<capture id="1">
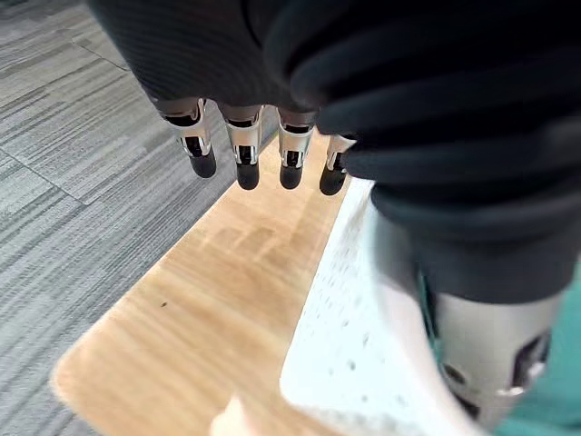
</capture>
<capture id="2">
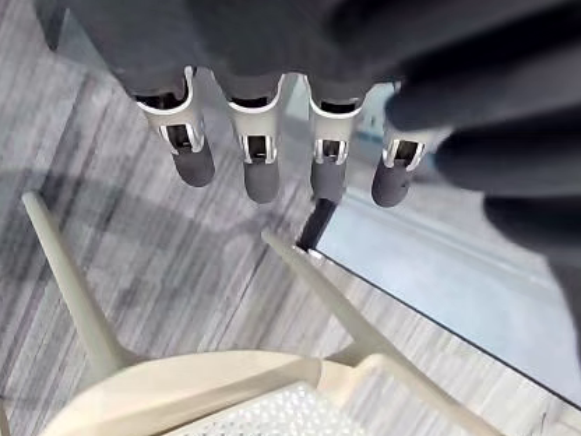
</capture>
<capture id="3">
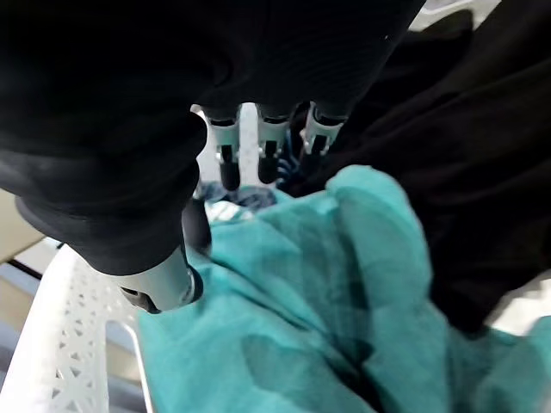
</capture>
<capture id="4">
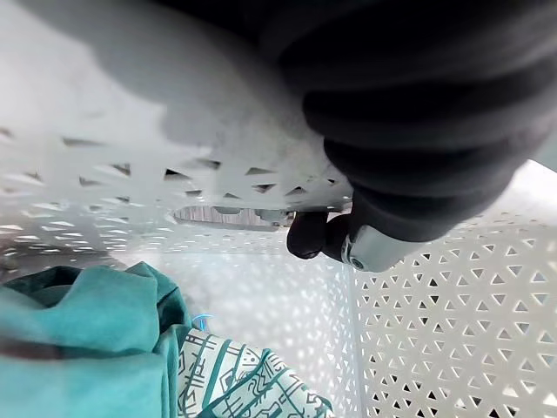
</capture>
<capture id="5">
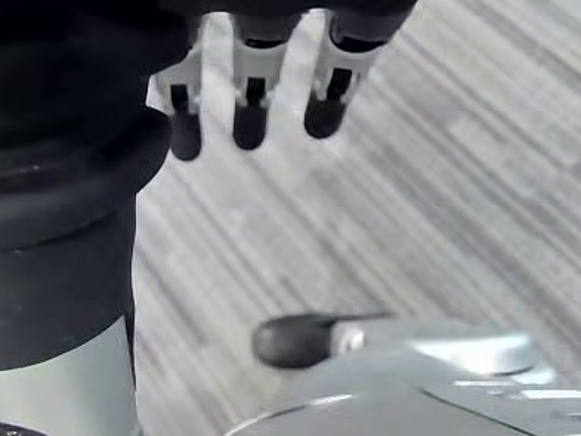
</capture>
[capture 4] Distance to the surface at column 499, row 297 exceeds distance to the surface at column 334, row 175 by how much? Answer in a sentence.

The extra depth of the surface at column 499, row 297 over the surface at column 334, row 175 is 99 mm.

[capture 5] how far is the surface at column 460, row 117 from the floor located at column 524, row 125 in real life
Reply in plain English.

Straight-line distance, the floor located at column 524, row 125 to the surface at column 460, row 117: 70 mm.

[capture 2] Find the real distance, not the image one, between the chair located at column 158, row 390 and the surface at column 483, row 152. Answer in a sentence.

The straight-line distance between the chair located at column 158, row 390 and the surface at column 483, row 152 is 288 mm.

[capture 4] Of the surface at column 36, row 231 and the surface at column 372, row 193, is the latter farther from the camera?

No.

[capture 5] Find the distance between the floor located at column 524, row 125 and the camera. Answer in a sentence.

From the look of it, the floor located at column 524, row 125 is 556 mm from the camera.

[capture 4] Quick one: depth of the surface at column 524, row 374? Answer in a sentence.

The surface at column 524, row 374 appears at a camera distance of 164 mm.

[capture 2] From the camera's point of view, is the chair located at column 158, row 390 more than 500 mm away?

No.

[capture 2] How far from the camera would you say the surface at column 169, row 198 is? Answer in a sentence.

The surface at column 169, row 198 appears at a camera distance of 707 mm.

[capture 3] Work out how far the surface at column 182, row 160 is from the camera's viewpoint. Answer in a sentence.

The camera's distance to the surface at column 182, row 160 comes out to 62 mm.

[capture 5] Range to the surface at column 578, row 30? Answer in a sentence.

From the look of it, the surface at column 578, row 30 is 575 mm from the camera.

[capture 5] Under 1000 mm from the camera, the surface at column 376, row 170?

Yes.

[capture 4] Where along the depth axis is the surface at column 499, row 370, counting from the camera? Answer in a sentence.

The range from the camera to the surface at column 499, row 370 is 174 mm.

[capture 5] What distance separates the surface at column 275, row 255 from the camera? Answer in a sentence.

The surface at column 275, row 255 sits 557 mm from the camera.

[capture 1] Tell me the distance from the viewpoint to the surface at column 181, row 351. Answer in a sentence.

From the lens, the surface at column 181, row 351 is about 123 mm away.

